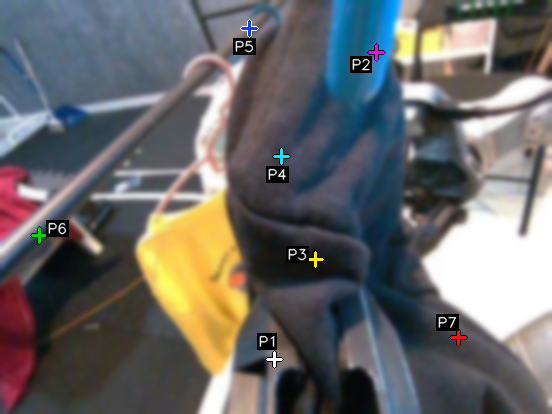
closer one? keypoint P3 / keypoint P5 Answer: keypoint P3
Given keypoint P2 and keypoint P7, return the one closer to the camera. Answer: keypoint P2
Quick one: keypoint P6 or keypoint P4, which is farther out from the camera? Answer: keypoint P6
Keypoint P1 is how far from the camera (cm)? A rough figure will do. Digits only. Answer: 6
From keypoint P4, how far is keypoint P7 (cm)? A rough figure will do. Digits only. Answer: 9
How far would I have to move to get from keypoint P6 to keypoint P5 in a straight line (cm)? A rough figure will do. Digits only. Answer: 41
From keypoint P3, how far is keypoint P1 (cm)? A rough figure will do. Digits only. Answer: 2
